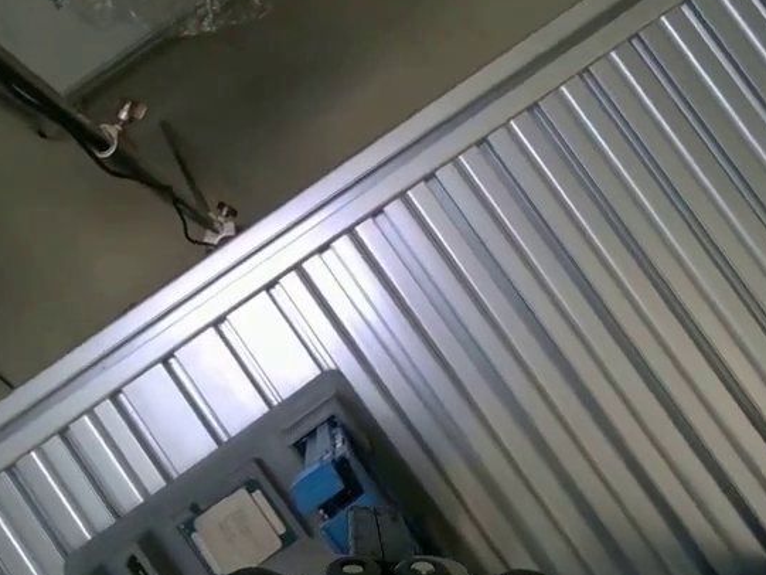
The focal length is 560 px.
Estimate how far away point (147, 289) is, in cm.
121.0
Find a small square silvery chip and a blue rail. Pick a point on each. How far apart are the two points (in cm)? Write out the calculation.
Small square silvery chip: at (239, 531), depth ~ 31.8 cm
Blue rail: at (319, 486), depth ~ 18.2 cm
Gap across the image ~ 8.5 cm
Depth gap = 31.8 - 18.2 = 13.6 cm
Straight-line distance = sqrt(gap across the image**2 + depth gap**2) = sqrt(8.5**2 + 13.6**2) = 16.0 cm
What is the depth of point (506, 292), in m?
0.348
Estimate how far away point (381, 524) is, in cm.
13.7
